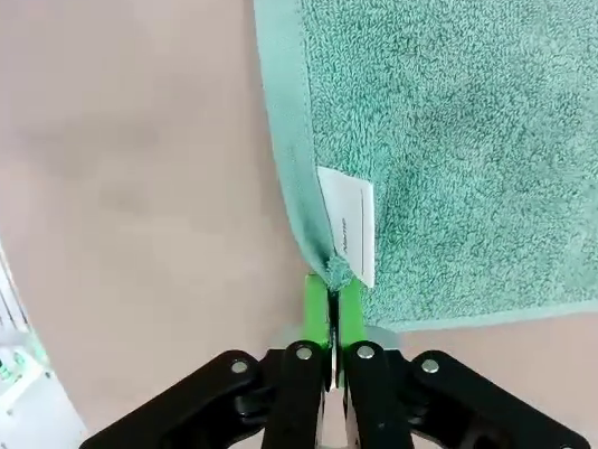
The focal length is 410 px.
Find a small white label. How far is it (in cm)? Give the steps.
Pixel: (348, 196)
Opposite edges: (343, 173), (370, 287)
Apparent span = sqrt((370 - 343)^2 + (287 - 173)^2) = 117 px
True span ≈ 4.0 cm
Distance from the camera = focal length * true span / apparent span = 410 * 4.0 / 117 = 14.0 cm
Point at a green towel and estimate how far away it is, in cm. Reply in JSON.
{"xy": [480, 63], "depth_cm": 13.2}
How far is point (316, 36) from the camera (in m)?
0.133
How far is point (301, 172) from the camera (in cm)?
13.8
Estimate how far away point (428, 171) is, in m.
0.139
